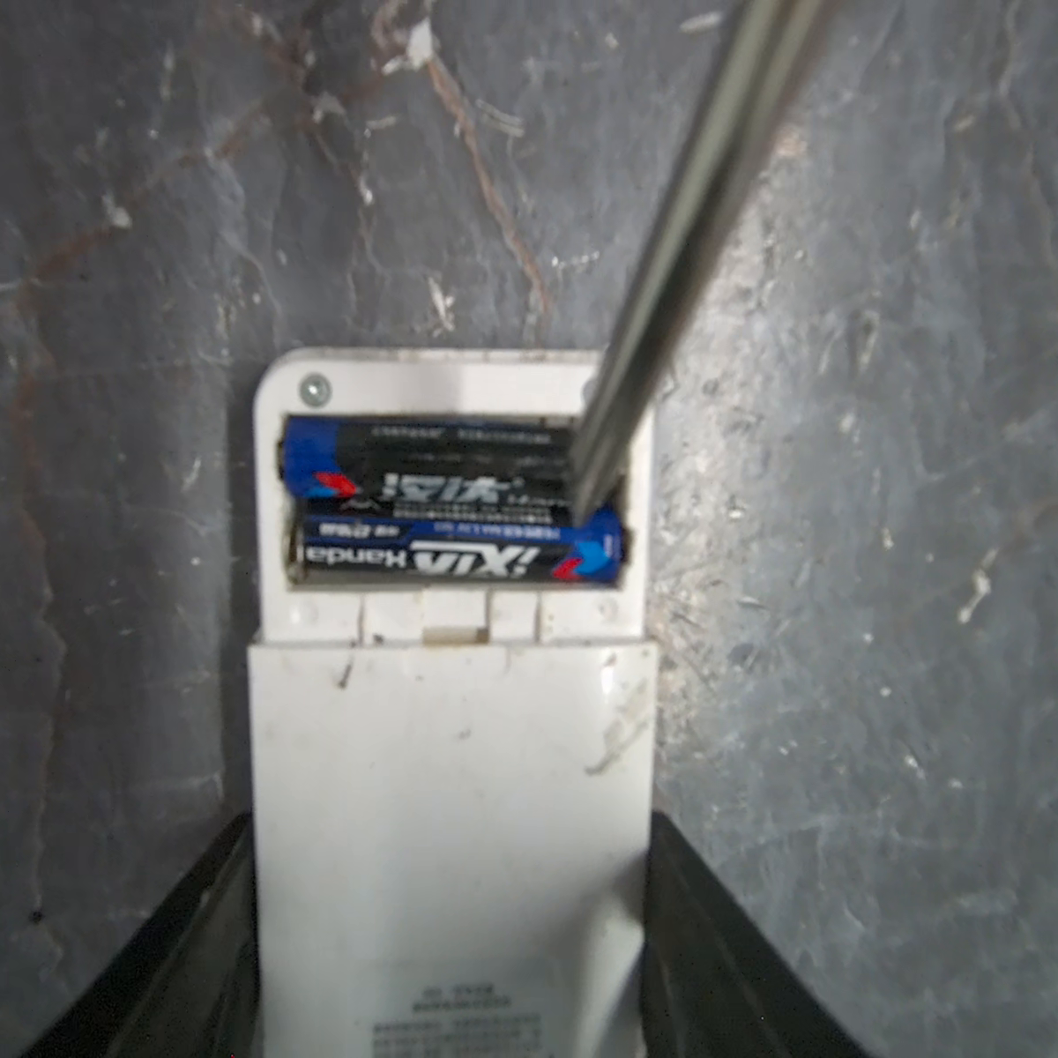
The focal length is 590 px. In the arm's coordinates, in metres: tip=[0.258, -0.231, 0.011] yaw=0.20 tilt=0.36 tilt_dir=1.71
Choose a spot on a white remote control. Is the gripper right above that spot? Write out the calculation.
White remote control: at (446, 715)
Spot straight below the gripper: (438, 854)
Gap right in the picture ≈ 0.000 m
Gap up in the picture ≈ 0.027 m
Picture right, in the arm's axes = (cos(yaw), sin(yaw)) = (cos(0.20), sin(0.20)) = (0.980, 0.199)
Picture up, in the arm's axes = (-sin(yaw), cos(yaw)) = (-0.199, 0.980)
Move = gap right * picture right + gap up * picture up = 0.000 * (0.980, 0.199) + 0.027 * (-0.199, 0.980) = (-0.005, 0.026) m
New position = tip + move = (0.258, -0.231) + (-0.005, 0.026) = (0.253, -0.205) m
Length of the move = sqrt((-0.005)^2 + 0.026^2) = 0.026 m
Lined up (within 0.02 m)? 0.026 >= 0.02, so no
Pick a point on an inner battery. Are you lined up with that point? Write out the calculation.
Inner battery: at (457, 554)
Spot straight below the gripper: (438, 854)
Gap right in the picture ≈ 0.002 m
Gap up in the picture ≈ 0.047 m
Picture right, in the arm's axes = (cos(yaw), sin(yaw)) = (cos(0.20), sin(0.20)) = (0.980, 0.199)
Picture up, in the arm's axes = (-sin(yaw), cos(yaw)) = (-0.199, 0.980)
Move = gap right * picture right + gap up * picture up = 0.002 * (0.980, 0.199) + 0.047 * (-0.199, 0.980) = (-0.007, 0.046) m
New position = tip + move = (0.258, -0.231) + (-0.007, 0.046) = (0.251, -0.185) m
Length of the move = sqrt((-0.007)^2 + 0.046^2) = 0.047 m
Lined up (within 0.02 m)? 0.047 >= 0.02, so no
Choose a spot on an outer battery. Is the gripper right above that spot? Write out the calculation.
Outer battery: at (437, 464)
Spot straight below the gripper: (438, 854)
Gap right in the picture ≈ 0.000 m
Gap up in the picture ≈ 0.058 m
Picture right, in the arm's axes = (cos(yaw), sin(yaw)) = (cos(0.20), sin(0.20)) = (0.980, 0.199)
Picture up, in the arm's axes = (-sin(yaw), cos(yaw)) = (-0.199, 0.980)
Move = gap right * picture right + gap up * picture up = 0.000 * (0.980, 0.199) + 0.058 * (-0.199, 0.980) = (-0.012, 0.057) m
New position = tip + move = (0.258, -0.231) + (-0.012, 0.057) = (0.246, -0.174) m
Length of the move = sqrt((-0.012)^2 + 0.057^2) = 0.058 m
Lined up (within 0.02 m)? 0.058 >= 0.02, so no
